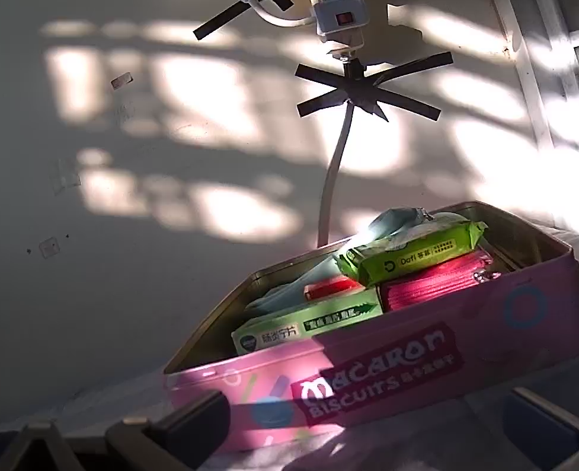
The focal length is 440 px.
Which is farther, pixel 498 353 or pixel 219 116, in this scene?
pixel 219 116

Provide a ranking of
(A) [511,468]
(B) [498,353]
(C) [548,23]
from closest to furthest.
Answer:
(A) [511,468], (B) [498,353], (C) [548,23]

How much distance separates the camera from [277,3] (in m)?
0.560

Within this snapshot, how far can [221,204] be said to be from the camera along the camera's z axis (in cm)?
59.8

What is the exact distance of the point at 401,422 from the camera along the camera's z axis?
25.3 centimetres

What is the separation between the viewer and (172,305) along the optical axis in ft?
2.007

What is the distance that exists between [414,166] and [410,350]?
1.303ft

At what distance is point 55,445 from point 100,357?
0.610 meters

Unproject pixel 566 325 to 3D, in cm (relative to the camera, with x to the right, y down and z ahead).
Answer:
(17.2, 5.3, 23.2)

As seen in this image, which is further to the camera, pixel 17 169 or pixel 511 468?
pixel 17 169

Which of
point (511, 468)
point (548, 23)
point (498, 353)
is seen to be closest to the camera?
point (511, 468)

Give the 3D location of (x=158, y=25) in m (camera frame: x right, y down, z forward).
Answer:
(-0.195, -0.297, 0.561)

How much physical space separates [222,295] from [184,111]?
0.259 m

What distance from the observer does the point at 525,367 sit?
0.242 meters

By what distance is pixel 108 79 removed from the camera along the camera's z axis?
0.569 meters

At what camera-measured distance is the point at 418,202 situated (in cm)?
60.4

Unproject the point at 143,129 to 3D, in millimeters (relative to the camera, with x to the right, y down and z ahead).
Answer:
(-205, -149, 581)

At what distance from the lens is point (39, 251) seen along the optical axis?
1.959ft

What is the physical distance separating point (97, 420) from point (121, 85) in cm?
43.1

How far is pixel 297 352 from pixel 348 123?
399 millimetres

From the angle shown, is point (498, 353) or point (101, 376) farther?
point (101, 376)

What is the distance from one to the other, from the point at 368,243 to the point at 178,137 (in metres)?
0.317

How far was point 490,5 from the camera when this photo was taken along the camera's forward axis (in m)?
0.567
